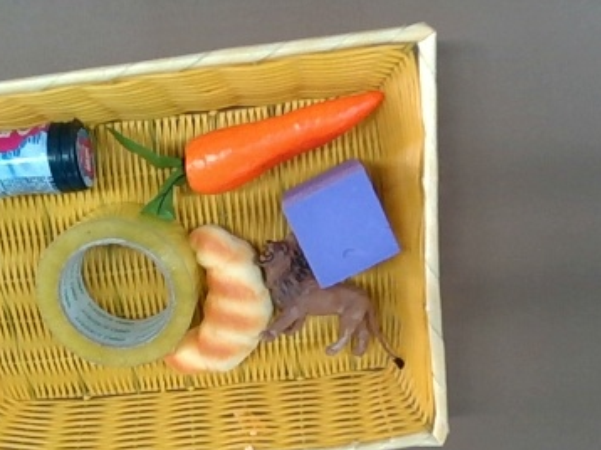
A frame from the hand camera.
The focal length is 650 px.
If a lidar swept both from the same distance, which of the yellow basket located at column 14, row 408 or the tape would it hit with more beams?
The yellow basket
Picture this frame reflected across its horizontal center line. On which side of the striped croissant toy, left or right, does the tape land?
Left
Which side of the striped croissant toy is the inner side, facing the tape, in the image, right or left?
Left
To approach the yellow basket located at column 14, row 408, should a gripper at the image's centre head left or right in the picture?
Left
Would a computed width ratio of the tape over the yellow basket located at column 14, row 408 below one be a mistake?
No
Suppose the lens faces south horizontally: is the yellow basket located at column 14, row 408 more to the west or east of the image centre?
East
